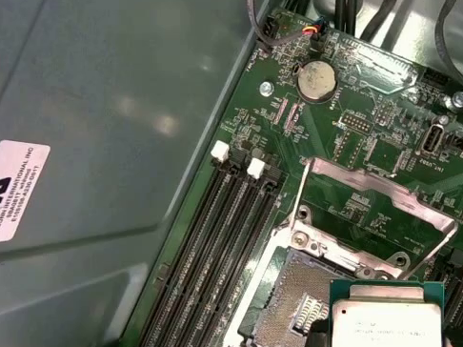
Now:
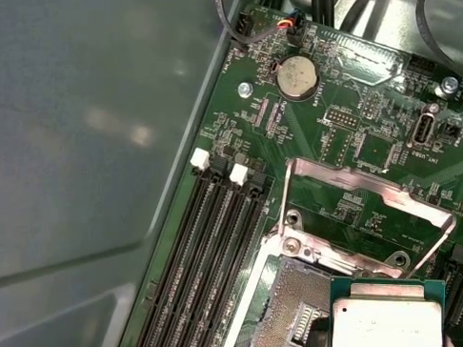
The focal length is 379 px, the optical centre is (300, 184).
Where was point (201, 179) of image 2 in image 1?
[219, 170]
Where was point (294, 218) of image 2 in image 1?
[304, 214]
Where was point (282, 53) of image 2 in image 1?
[304, 57]
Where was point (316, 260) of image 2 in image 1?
[322, 255]
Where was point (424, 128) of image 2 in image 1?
[433, 138]
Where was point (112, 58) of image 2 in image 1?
[154, 53]
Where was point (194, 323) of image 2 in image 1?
[202, 305]
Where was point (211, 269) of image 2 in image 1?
[222, 255]
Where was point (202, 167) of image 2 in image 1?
[221, 158]
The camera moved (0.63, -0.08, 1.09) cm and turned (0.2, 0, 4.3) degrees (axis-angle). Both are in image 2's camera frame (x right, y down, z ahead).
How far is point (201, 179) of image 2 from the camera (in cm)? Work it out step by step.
In image 1: (219, 170)
Lens distortion: small
Without the rotation = (219, 170) rotated by (-0.2, 0, -4.3) degrees = (218, 177)
Shift in x = 218 − 201 = 17 px
Pixels from centre = 218 − 300 = -82 px
Depth = (focal length × move right − pixels from centre × move ahead) ÷ shift = (379 × 0.63 − (-82) × 1.09) ÷ 17 = (238.77 − (-89.38)) ÷ 17 = 328.15 ÷ 17 = 19.3 cm
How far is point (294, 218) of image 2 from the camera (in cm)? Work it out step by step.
In image 1: (304, 214)
Lens distortion: small
Without the rotation = (304, 214) rotated by (-0.2, 0, -4.3) degrees = (306, 215)
Shift in x = 306 − 294 = 12 px
Pixels from centre = 306 − 300 = 6 px
Depth = (focal length × move right − pixels from centre × move ahead) ÷ shift = (379 × 0.63 − 6 × 1.09) ÷ 12 = (238.77 − 6.54) ÷ 12 = 232.23 ÷ 12 = 19.4 cm
